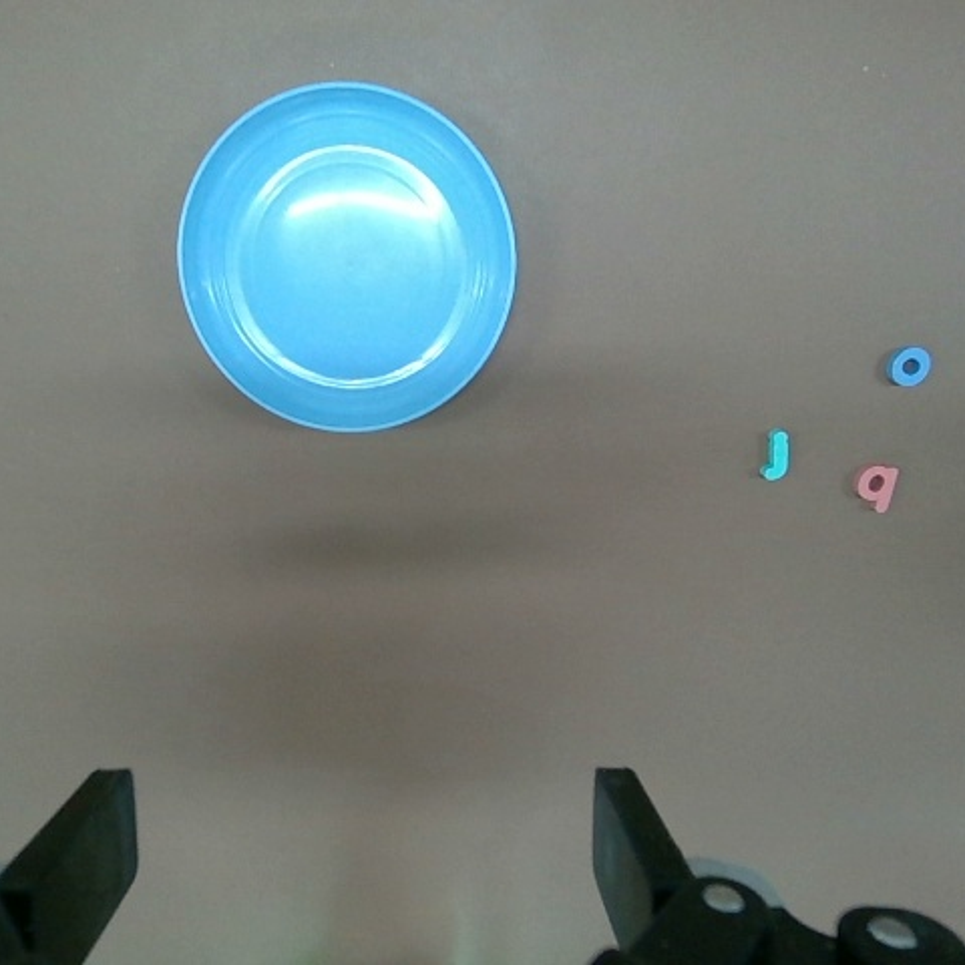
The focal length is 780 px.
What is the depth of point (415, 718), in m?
0.579
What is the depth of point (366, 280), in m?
0.478
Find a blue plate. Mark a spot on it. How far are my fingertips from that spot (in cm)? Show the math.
Where the fingertips would meet: at (367, 785), depth ≈ 16.4 cm
Blue plate: at (344, 256), depth ≈ 47.4 cm
Ahead = object depth - fingertip depth = 47.4 - 16.4 = 31.0 cm
Right of the fingertips ≈ -3.3 cm
Down from the fingertips ≈ -20.5 cm
Straight-line distance = sqrt(ahead^2 + right^2 + down^2) = sqrt(31.0^2 + (-3.3)^2 + (-20.5)^2) = 37.3 cm
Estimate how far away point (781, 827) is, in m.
0.613
